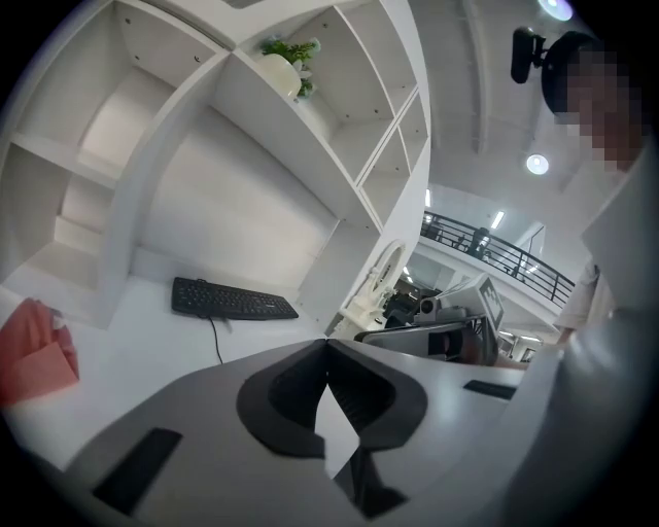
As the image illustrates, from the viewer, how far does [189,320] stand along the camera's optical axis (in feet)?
1.00

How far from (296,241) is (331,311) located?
1.195 feet

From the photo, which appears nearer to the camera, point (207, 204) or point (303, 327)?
point (207, 204)

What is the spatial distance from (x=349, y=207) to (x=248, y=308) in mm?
517

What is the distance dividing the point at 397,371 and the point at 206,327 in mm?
454

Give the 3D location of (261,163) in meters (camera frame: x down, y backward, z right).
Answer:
(-0.338, -0.447, -0.223)

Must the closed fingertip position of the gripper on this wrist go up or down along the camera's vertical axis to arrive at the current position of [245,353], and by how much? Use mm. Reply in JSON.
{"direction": "down", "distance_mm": 183}

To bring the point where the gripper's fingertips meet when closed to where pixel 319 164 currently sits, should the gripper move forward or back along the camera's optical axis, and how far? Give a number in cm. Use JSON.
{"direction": "forward", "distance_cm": 27.6}

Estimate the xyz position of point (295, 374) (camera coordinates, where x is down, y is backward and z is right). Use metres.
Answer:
(0.059, -0.072, -0.017)

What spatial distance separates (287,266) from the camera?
709mm

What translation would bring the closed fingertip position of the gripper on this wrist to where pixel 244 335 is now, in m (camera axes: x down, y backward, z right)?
(0.156, -0.291, -0.250)

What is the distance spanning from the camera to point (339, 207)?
24.75 inches

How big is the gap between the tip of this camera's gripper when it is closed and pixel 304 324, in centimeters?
60.8

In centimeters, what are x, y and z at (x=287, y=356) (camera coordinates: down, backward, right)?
(5.2, -7.8, -2.2)

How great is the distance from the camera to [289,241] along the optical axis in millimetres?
663

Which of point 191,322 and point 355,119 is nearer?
point 191,322

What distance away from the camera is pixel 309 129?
0.27 m

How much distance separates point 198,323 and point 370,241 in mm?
697

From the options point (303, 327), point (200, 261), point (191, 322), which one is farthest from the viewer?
point (303, 327)

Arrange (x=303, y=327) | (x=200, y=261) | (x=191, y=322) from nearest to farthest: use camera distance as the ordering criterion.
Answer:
(x=191, y=322)
(x=200, y=261)
(x=303, y=327)

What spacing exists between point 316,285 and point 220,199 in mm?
566

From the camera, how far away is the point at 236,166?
0.40 m

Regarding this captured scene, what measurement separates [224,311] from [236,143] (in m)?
0.51

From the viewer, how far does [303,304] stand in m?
0.81

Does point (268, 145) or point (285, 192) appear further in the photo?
point (285, 192)

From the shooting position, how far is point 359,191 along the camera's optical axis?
0.45m

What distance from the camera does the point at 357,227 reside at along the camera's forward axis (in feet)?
2.44
